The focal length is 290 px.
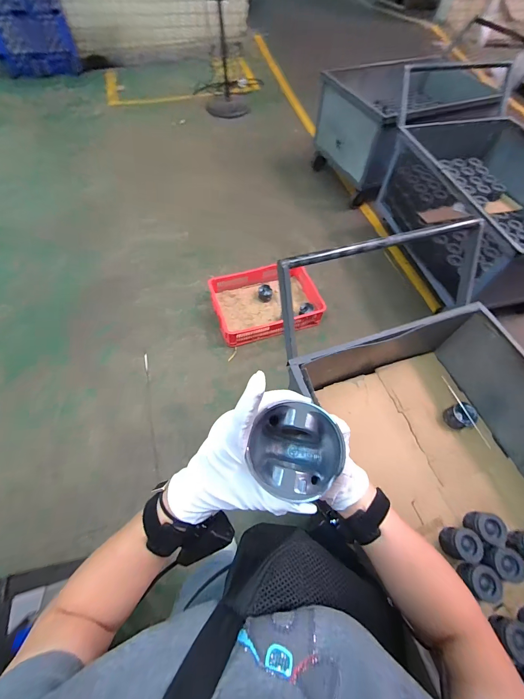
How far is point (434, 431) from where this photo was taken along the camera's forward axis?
43.40 inches

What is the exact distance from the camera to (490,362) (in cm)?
107.2

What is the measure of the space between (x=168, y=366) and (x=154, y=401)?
0.683ft

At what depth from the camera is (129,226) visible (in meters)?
2.168

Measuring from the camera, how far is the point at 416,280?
1.844 m

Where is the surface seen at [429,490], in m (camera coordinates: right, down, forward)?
(0.576, 0.484, 1.007)

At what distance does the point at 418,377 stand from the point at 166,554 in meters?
1.164

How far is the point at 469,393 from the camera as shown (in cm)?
118.0

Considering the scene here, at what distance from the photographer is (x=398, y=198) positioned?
73.44 inches

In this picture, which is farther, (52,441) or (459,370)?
(52,441)

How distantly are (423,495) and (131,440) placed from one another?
1241 millimetres

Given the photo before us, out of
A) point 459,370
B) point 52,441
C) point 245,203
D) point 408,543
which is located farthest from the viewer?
point 245,203

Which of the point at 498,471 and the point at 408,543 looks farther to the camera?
the point at 498,471

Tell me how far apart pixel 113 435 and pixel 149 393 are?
0.831ft

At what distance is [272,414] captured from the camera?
0.985 ft

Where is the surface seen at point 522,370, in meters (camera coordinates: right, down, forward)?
(0.862, 0.069, 0.972)

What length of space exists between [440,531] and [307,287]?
128.6 centimetres

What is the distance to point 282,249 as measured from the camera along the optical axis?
81.64 inches

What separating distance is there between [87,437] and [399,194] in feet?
7.453

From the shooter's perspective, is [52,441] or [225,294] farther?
[225,294]

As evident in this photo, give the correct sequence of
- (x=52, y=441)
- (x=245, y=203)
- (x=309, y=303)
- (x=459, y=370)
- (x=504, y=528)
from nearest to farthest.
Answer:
(x=504, y=528)
(x=459, y=370)
(x=52, y=441)
(x=309, y=303)
(x=245, y=203)

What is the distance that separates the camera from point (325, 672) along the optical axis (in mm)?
219

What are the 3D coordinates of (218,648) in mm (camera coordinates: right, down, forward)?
(-34, 235, 230)
